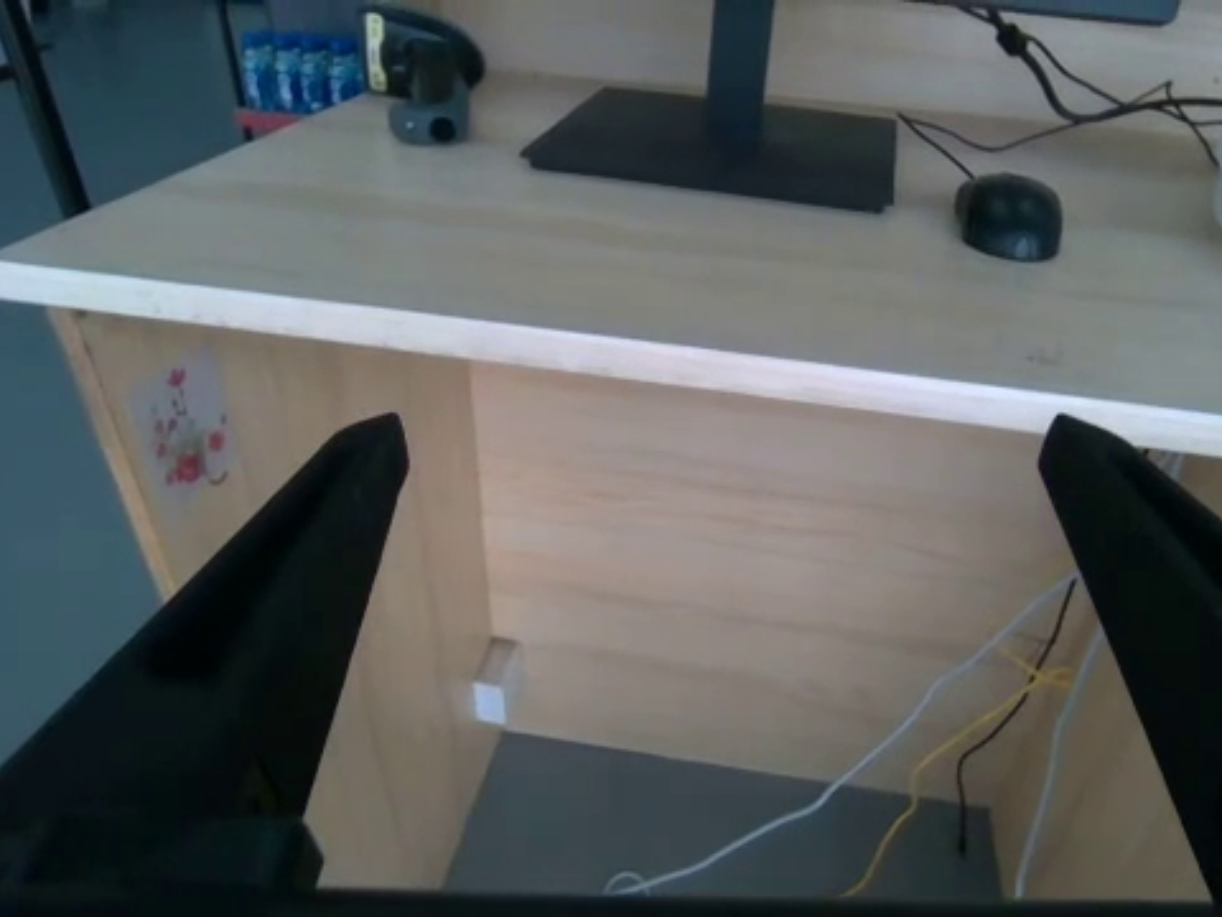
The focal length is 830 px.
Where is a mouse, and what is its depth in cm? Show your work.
Location: (1006, 205)
Endpoints: (958, 217), (1060, 217)
Size in the image = 1060 − 958 = 102 px
Actual size ≈ 5.0 cm
Distance = focal length × actual size ÷ size in the image = 830 × 5.0 ÷ 102 = 40.7 cm
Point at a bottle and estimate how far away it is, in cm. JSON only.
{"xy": [258, 39], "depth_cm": 141.6}
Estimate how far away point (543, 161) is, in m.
0.487
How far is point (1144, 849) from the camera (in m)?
0.785
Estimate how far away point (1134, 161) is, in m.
0.574
